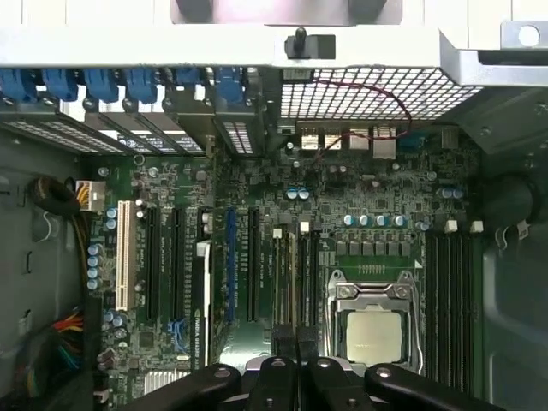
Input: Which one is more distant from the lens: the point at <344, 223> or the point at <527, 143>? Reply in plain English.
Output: Probably the point at <344, 223>.
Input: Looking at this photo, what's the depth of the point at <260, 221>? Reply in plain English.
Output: Approximately 27.7 centimeters.
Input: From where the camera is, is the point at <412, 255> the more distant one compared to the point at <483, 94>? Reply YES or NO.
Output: YES
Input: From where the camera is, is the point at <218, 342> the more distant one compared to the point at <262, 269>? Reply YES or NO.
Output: NO
